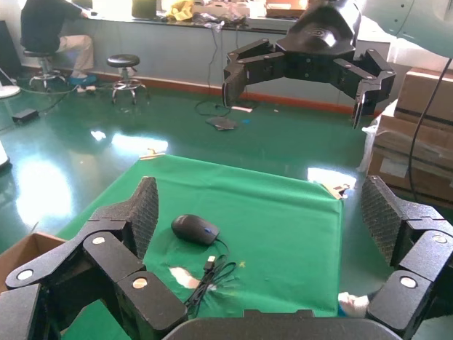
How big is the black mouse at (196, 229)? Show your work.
Physical span ≈ 10.2 cm
Edge pixels: (172, 221), (216, 236)
Span in the image = sqrt((216 - 172)^2 + (236 - 221)^2) = 46 px
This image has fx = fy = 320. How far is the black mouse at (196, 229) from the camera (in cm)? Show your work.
Depth = focal length * physical span / span in the image = 320 * 10.2 / 46 = 71.0 cm
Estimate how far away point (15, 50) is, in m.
4.07
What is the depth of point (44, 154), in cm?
254.2
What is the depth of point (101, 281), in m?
0.10
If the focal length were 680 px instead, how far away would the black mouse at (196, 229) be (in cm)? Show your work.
Depth = focal length * physical span / span in the image = 680 * 10.2 / 46 = 150.8 cm
